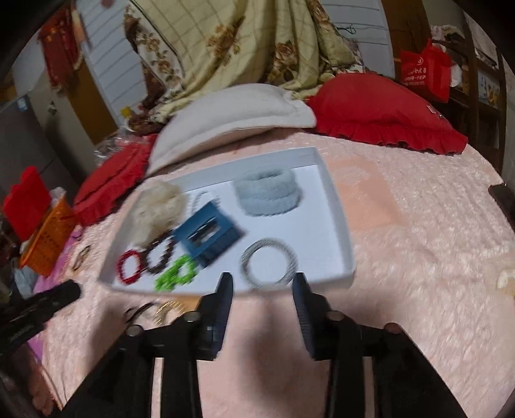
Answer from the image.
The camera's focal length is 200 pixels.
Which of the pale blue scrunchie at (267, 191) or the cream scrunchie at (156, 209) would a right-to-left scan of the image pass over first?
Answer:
the pale blue scrunchie
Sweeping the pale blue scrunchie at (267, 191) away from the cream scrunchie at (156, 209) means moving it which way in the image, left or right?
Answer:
right
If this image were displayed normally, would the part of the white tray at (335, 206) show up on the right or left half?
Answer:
right
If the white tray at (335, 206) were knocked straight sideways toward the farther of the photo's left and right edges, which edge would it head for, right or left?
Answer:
left
